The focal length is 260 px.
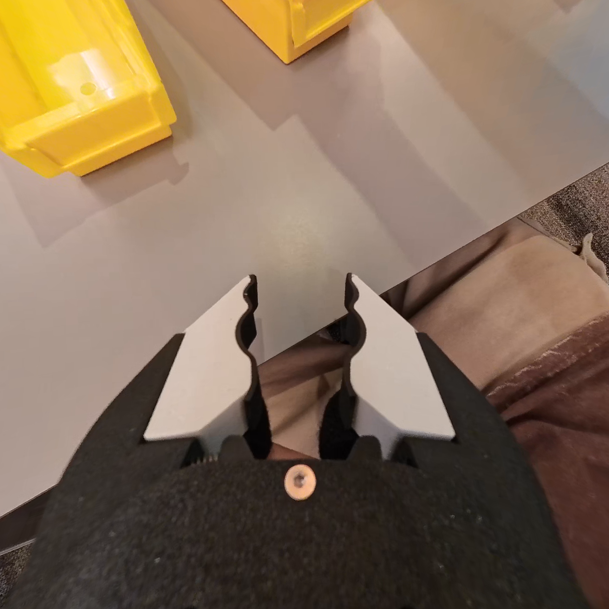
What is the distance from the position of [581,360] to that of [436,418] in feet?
0.851

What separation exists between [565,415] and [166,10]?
1.641ft

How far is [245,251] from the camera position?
0.195 meters

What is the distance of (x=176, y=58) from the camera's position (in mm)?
224

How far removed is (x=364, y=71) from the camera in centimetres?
23.1

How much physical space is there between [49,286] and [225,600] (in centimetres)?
23.2

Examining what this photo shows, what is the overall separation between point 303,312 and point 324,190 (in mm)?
102

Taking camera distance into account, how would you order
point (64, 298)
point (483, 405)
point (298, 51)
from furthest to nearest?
point (298, 51)
point (64, 298)
point (483, 405)

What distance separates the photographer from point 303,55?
231 mm

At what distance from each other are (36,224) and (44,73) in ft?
0.449

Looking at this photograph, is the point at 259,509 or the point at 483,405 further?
the point at 483,405

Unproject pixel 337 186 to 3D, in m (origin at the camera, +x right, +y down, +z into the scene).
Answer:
(0.027, -0.097, 0.209)

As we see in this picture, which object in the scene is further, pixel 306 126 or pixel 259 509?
pixel 306 126

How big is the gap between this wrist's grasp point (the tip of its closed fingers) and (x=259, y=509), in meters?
0.119

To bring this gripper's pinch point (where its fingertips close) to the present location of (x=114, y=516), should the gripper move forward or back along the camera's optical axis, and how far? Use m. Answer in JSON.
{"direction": "back", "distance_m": 0.106}

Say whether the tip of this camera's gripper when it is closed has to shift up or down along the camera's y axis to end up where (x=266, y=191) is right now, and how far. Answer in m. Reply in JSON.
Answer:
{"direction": "up", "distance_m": 0.076}

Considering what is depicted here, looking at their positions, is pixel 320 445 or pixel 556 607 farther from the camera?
pixel 320 445

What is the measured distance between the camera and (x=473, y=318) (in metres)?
0.257

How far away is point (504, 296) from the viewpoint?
0.256 m

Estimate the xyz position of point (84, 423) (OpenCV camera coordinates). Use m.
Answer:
(-0.144, 0.078, 0.168)

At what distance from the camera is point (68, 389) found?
0.562 ft

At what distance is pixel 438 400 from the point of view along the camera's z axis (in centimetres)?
7.0

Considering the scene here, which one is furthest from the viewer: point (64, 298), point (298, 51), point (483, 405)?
point (298, 51)

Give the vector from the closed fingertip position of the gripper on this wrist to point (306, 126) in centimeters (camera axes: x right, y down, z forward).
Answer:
(0.1, -13.7, 6.5)

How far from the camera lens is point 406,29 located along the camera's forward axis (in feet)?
0.794

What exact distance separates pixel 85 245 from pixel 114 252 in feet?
0.073

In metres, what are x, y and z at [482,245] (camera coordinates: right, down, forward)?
(0.187, -0.063, 0.269)
